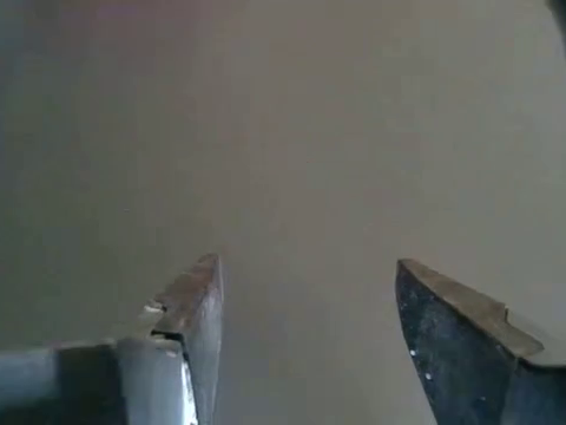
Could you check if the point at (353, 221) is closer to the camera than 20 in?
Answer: yes
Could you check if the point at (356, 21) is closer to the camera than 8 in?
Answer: no
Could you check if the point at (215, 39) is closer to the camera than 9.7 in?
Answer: no
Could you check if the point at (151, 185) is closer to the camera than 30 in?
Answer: yes
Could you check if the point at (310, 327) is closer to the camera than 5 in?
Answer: no
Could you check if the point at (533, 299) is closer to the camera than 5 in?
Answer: no
